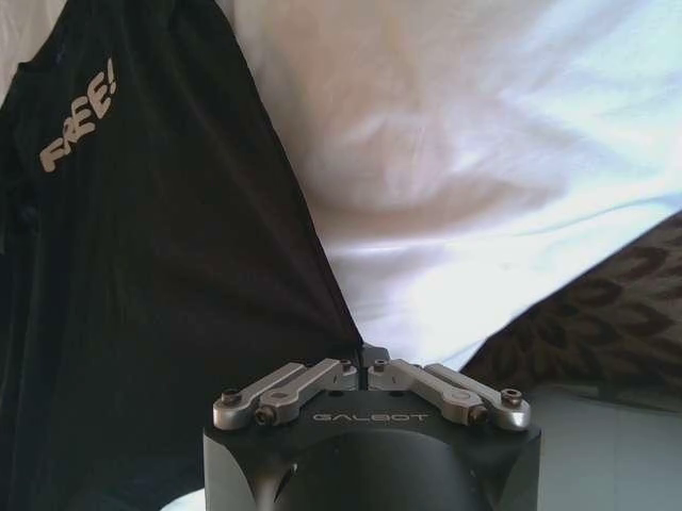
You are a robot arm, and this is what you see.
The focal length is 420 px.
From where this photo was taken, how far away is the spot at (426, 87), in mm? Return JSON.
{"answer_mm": 240}

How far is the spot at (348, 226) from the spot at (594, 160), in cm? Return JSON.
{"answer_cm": 14.1}

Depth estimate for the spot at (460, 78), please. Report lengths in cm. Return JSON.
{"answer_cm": 23.0}

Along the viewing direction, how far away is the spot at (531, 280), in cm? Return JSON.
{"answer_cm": 25.6}

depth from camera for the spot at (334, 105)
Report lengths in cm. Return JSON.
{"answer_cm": 27.6}

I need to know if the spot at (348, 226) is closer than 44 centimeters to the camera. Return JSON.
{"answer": true}

